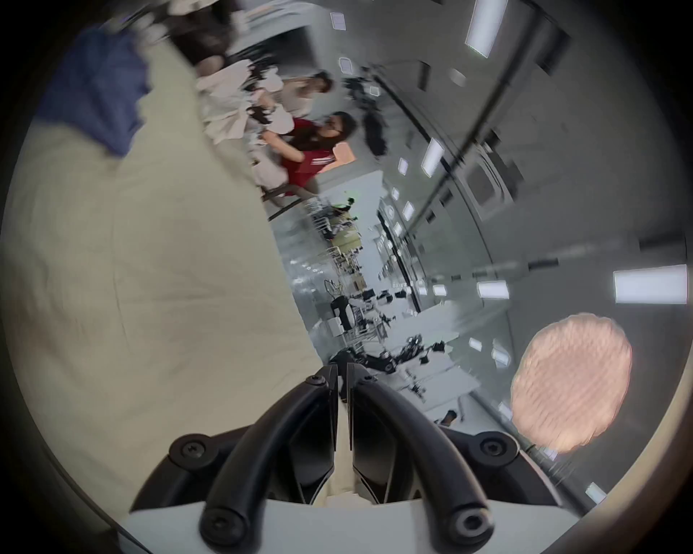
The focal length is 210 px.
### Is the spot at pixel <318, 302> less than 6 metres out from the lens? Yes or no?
yes

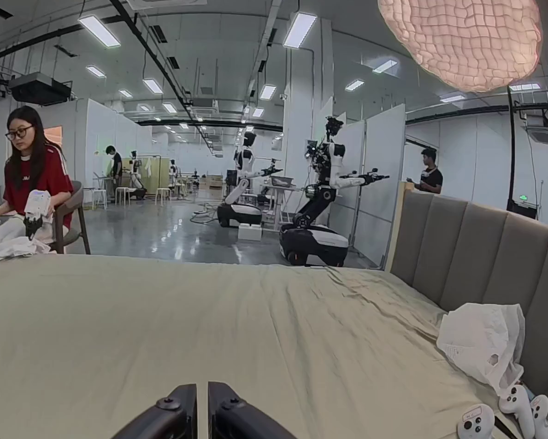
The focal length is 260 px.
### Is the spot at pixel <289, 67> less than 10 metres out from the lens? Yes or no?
yes

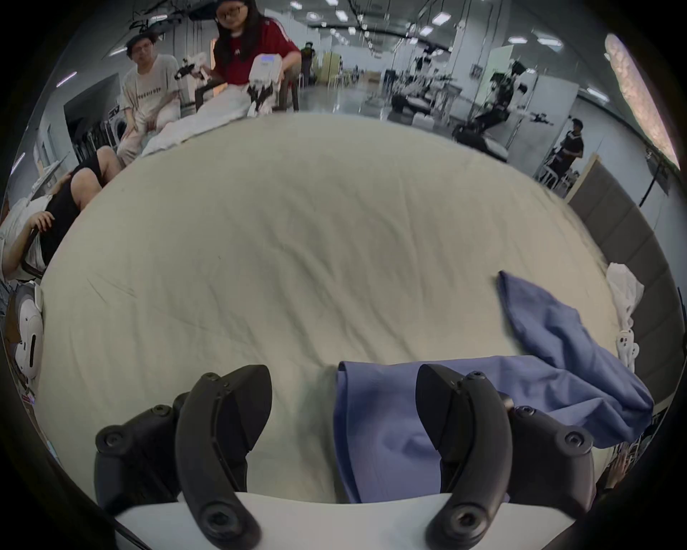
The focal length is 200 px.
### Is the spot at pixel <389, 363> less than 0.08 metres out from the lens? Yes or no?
no

